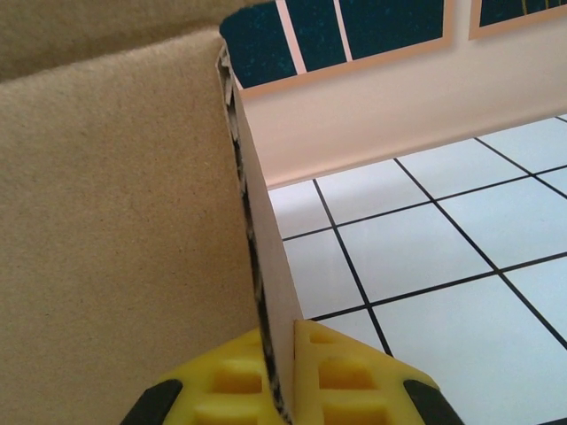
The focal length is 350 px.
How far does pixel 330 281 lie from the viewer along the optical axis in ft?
0.94

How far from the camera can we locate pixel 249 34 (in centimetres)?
36.4

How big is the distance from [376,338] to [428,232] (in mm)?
118

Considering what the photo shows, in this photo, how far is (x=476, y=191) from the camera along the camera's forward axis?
33.8 centimetres

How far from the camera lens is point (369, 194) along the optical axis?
0.37 metres

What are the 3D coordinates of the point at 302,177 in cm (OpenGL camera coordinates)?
(2.5, 4.9, -44.7)

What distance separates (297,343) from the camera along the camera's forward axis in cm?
7.8

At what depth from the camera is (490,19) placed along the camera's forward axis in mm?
386

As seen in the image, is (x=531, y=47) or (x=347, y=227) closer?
(x=347, y=227)

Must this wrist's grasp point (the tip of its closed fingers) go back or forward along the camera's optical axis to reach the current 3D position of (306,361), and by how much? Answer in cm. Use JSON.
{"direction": "back", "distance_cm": 2.3}

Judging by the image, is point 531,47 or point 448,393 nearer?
point 448,393

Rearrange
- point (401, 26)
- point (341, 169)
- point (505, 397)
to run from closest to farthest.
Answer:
1. point (505, 397)
2. point (401, 26)
3. point (341, 169)

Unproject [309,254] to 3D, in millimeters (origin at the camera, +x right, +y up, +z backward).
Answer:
(24, -35, -318)

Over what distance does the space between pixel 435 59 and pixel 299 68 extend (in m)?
0.16

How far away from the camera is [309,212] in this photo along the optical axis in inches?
14.53

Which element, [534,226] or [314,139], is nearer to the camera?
[534,226]

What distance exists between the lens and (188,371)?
68mm

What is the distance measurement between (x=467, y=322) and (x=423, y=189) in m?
0.16

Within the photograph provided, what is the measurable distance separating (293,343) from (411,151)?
40.7 cm

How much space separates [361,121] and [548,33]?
9.23 inches

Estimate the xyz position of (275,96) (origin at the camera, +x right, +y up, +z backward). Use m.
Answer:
(-0.009, 0.137, -0.401)

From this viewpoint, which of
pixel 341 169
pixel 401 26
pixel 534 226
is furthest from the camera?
pixel 341 169

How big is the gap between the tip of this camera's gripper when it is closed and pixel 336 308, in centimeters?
17.9

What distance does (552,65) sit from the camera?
0.42m

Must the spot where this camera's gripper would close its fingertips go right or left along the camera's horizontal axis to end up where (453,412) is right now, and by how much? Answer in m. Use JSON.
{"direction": "right", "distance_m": 0.025}

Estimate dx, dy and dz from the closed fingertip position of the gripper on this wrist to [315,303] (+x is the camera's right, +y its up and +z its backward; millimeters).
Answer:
(23, -33, -179)

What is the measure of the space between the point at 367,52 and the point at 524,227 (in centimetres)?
24.1
